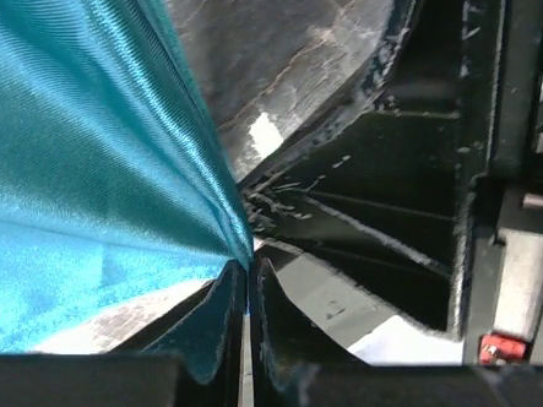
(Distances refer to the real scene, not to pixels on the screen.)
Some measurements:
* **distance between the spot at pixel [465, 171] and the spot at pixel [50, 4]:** 9.4 centimeters
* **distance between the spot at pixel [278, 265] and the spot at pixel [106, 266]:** 7.9 centimeters
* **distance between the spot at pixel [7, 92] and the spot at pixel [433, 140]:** 9.9 centimeters
